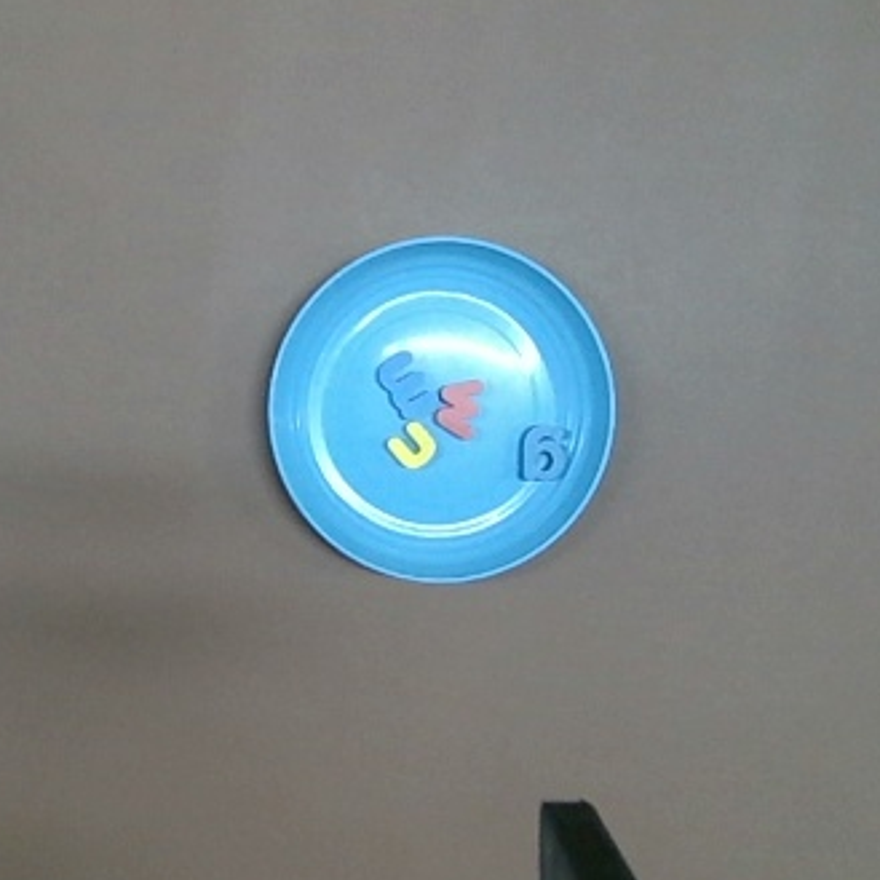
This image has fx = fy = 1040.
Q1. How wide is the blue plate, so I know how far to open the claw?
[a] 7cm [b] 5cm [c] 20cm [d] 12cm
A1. c

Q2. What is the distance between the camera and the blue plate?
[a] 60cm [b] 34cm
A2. a

